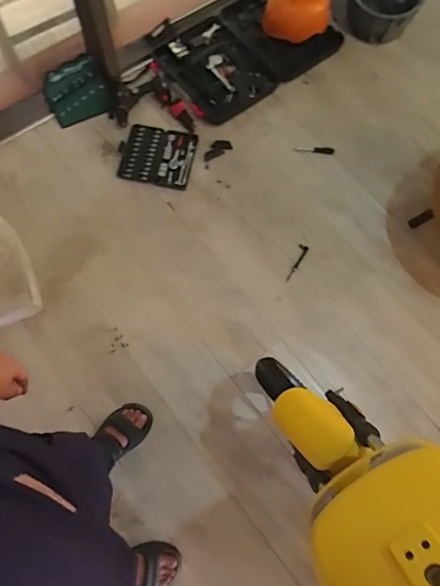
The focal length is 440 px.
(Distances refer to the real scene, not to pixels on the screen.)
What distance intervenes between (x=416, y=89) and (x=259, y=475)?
1407 millimetres

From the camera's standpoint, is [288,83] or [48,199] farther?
[288,83]

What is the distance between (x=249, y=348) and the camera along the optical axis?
1346 millimetres

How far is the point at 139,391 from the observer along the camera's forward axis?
1.301 m

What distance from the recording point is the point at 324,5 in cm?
162.7

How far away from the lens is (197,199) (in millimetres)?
1484

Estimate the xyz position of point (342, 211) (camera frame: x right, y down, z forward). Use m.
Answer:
(0.413, -0.273, 1.490)

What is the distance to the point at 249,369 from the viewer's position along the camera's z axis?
4.330 feet

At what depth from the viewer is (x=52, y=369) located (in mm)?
1282

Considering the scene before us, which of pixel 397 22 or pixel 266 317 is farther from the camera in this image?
pixel 397 22

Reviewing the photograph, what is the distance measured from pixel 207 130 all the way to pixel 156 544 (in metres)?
1.282

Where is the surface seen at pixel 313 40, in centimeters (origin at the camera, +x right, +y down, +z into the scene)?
(35.0, -94.2, 164.9)

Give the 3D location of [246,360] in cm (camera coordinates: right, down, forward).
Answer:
(8.0, 20.5, 133.5)

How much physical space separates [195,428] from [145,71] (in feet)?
4.033

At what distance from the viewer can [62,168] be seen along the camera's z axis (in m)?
1.447

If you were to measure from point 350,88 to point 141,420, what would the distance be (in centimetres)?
134.6

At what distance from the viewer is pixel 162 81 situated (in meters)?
1.537

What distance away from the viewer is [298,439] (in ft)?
3.009

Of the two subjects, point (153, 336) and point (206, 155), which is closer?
point (153, 336)

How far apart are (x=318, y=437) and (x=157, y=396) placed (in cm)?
54.5

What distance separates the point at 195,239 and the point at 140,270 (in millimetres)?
205
